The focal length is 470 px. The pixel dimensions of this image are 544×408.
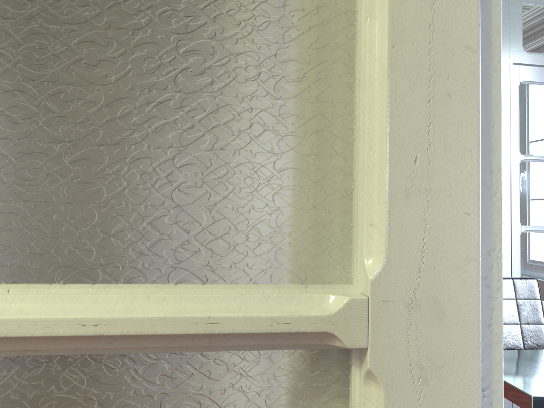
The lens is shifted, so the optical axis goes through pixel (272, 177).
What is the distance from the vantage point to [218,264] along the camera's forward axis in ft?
0.97

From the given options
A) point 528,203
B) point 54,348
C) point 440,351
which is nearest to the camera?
point 54,348

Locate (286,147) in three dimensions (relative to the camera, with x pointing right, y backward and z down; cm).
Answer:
(1, -31, -2)

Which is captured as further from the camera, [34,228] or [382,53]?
[382,53]

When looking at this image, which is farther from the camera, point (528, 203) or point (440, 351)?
point (528, 203)

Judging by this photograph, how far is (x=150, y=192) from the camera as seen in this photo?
0.29 meters

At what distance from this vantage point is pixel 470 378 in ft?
0.99

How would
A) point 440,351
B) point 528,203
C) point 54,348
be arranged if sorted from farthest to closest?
1. point 528,203
2. point 440,351
3. point 54,348

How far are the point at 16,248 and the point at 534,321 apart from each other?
268cm

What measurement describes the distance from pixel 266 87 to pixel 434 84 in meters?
0.11

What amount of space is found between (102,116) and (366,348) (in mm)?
219

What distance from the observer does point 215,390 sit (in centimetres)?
29

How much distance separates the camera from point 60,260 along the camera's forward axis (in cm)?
28

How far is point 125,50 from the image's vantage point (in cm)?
29

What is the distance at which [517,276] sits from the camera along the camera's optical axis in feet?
9.19

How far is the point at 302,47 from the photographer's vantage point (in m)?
0.31

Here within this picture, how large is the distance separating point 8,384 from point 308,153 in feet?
0.74

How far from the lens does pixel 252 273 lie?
11.8 inches

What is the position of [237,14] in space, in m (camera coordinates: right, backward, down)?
(-0.02, -0.31, -0.11)

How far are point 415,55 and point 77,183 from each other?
23 cm

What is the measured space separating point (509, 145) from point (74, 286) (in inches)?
119

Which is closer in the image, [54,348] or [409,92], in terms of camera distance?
[54,348]

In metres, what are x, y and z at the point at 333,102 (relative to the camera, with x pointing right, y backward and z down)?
(0.04, -0.32, -0.05)
